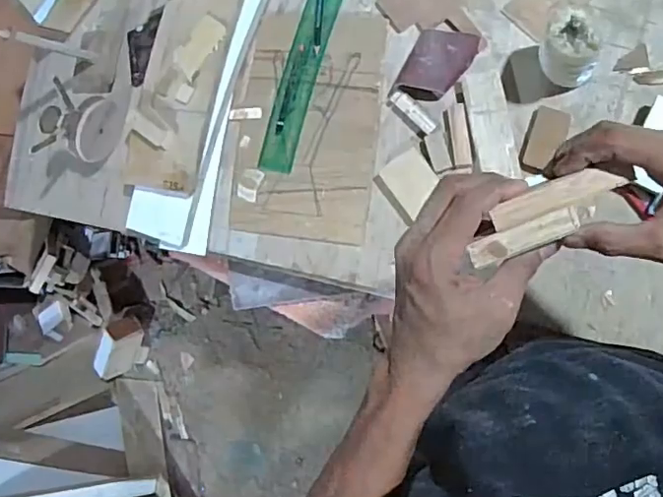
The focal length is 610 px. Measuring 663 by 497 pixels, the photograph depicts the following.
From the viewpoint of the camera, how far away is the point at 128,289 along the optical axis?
1.714m

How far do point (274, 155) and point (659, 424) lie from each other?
0.561 meters

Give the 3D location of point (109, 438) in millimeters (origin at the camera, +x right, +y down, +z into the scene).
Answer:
(-708, 537, 1715)

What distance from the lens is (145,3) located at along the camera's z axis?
0.830 m

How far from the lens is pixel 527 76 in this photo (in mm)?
657

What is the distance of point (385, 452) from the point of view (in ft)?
1.225

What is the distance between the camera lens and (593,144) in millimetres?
332

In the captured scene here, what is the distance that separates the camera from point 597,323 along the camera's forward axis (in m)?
0.637

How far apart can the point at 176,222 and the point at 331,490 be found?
1.564 feet

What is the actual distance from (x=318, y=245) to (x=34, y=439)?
52.19 inches

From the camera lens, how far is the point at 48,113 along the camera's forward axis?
2.361 ft

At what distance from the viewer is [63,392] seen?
162.1cm

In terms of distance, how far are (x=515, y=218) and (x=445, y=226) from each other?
0.047m

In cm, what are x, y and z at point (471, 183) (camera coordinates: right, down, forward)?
(8.3, -4.0, 35.8)

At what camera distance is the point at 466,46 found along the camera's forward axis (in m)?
0.659

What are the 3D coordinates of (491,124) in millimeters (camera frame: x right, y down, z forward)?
(170, -140, 648)
